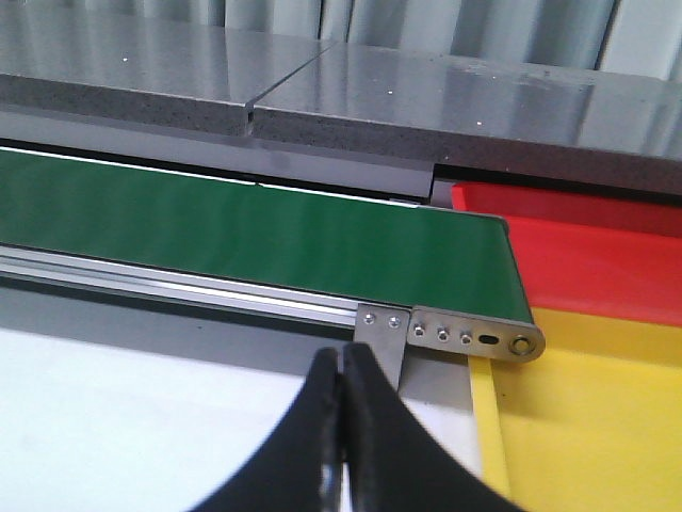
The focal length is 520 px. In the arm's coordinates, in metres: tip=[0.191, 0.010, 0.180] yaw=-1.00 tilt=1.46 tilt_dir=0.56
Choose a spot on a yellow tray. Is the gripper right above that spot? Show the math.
Yellow tray: pixel (581, 424)
Going straight down, the gripper lands: below the image
Error right in the image ≈ 0.163 m
Error up in the image ≈ 0.161 m
Image right, in the arm's axes = (cos(yaw), sin(yaw)) = (cos(-1.00), sin(-1.00)) = (0.540, -0.841)
Image up, in the arm's axes = (-sin(yaw), cos(yaw)) = (0.841, 0.540)
Move = error right × image right + error up × image up = 0.163 × (0.540, -0.841) + 0.161 × (0.841, 0.540) = (0.223, -0.050) m
Goal = tip + move = (0.191, 0.010) + (0.223, -0.050) = (0.414, -0.040) m
Distance to move = √(0.223² + (-0.050)²) = 0.229 m
Lined up (within 0.02 m)? 0.229 ≥ 0.02, so no
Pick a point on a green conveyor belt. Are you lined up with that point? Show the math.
Green conveyor belt: pixel (313, 242)
Going straight down, the gripper lands: below the image
Error right in the image ≈ -0.015 m
Error up in the image ≈ 0.254 m
Image right, in the arm's axes = (cos(yaw), sin(yaw)) = (cos(-1.00), sin(-1.00)) = (0.540, -0.841)
Image up, in the arm's axes = (-sin(yaw), cos(yaw)) = (0.841, 0.540)
Move = error right × image right + error up × image up = -0.015 × (0.540, -0.841) + 0.254 × (0.841, 0.540) = (0.206, 0.150) m
Goal = tip + move = (0.191, 0.010) + (0.206, 0.150) = (0.397, 0.160) m
Distance to move = √(0.206² + 0.150²) = 0.255 m
Lined up (within 0.02 m)? 0.255 ≥ 0.02, so no
